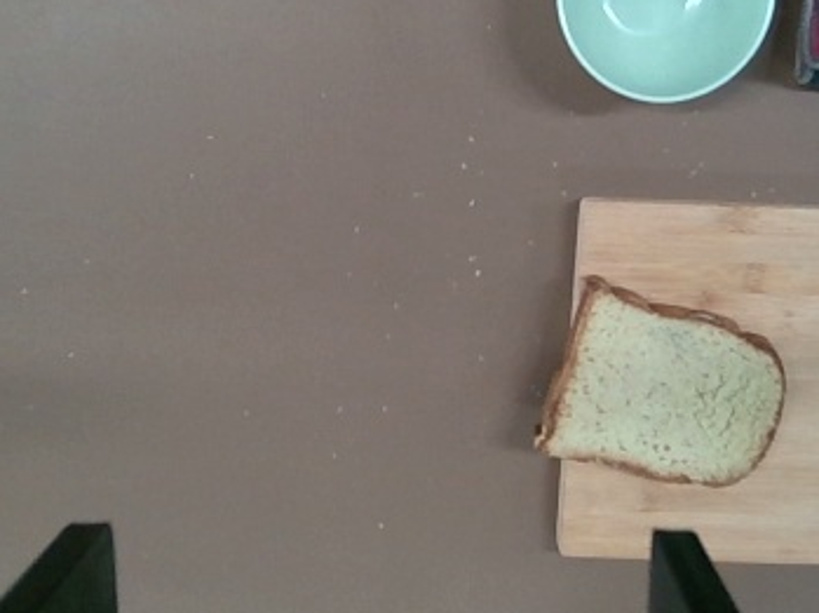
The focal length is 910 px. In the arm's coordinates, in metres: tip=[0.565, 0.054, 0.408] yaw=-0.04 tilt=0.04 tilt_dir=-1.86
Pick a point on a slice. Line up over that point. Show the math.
Slice: pixel (667, 393)
Where the gripper would land: (434, 214)
Error right in the image ≈ 0.143 m
Error up in the image ≈ -0.109 m
Image right, in the arm's axes = (cos(yaw), sin(yaw)) = (cos(-0.04), sin(-0.04)) = (0.999, -0.040)
Image up, in the arm's axes = (-sin(yaw), cos(yaw)) = (0.040, 0.999)
Move = error right × image right + error up × image up = 0.143 × (0.999, -0.040) + (-0.109) × (0.040, 0.999) = (0.138, -0.115) m
Goal = tip + move = (0.565, 0.054) + (0.138, -0.115) = (0.703, -0.061) m
Length of the move = √(0.138² + (-0.115)²) = 0.180 m
Lined up to begin with (within 0.02 m)? 0.180 ≥ 0.02, so no
